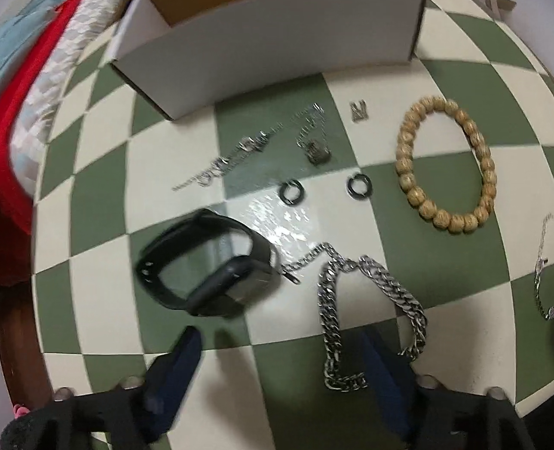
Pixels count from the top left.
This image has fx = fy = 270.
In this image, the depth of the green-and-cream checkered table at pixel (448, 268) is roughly 0.109 meters.
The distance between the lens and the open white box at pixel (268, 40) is 0.117 meters.
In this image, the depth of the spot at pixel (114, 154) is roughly 0.172 meters.
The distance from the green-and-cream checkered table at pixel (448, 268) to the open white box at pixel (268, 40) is 0.149 meters.
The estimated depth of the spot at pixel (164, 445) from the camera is 0.114 meters.
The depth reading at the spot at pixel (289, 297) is 0.122 meters.
